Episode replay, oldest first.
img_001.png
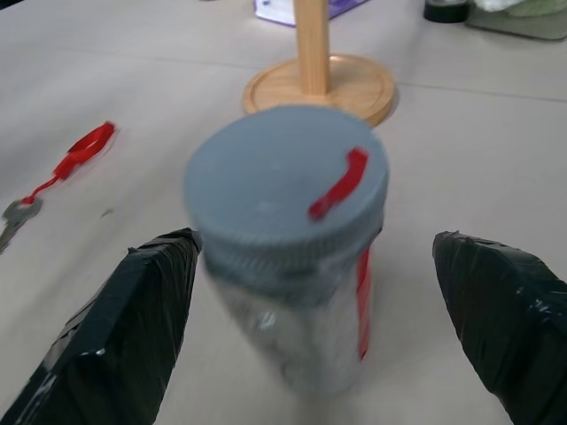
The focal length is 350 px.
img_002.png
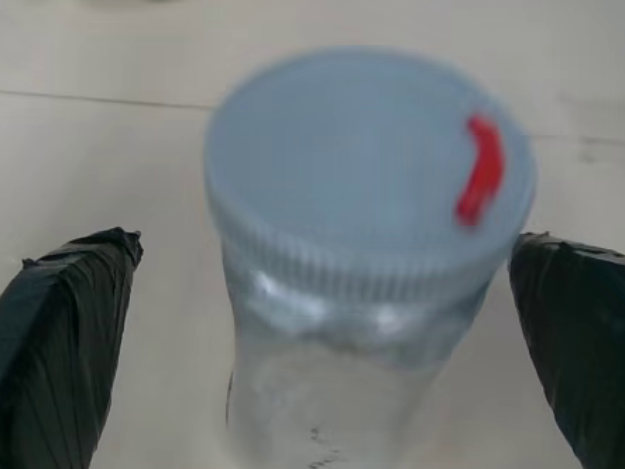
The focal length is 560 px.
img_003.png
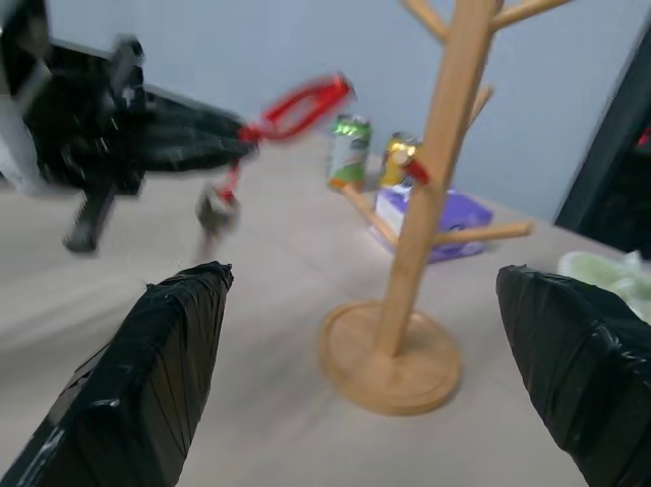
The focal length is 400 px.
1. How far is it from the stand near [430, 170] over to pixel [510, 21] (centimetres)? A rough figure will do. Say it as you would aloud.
nine centimetres
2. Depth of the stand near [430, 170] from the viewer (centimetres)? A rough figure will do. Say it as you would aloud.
twenty-five centimetres
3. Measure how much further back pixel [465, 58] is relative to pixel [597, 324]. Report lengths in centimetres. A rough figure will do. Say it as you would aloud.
sixteen centimetres
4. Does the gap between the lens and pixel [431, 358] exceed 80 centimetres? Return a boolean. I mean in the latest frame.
false
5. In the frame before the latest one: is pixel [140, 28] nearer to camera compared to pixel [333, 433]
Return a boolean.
false
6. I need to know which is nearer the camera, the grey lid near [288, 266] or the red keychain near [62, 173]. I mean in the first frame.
the grey lid
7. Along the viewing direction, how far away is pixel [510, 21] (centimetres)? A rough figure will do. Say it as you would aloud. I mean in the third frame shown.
twenty-one centimetres
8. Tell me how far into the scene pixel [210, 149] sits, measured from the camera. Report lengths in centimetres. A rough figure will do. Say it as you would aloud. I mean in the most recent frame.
nineteen centimetres
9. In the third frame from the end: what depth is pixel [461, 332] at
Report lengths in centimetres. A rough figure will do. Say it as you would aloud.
eight centimetres
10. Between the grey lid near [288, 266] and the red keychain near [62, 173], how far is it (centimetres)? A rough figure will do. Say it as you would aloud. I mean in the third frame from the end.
twenty-five centimetres
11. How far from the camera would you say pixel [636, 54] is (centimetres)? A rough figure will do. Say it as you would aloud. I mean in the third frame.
sixty-seven centimetres
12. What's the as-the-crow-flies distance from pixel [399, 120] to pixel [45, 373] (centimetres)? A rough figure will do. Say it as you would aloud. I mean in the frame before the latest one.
six centimetres
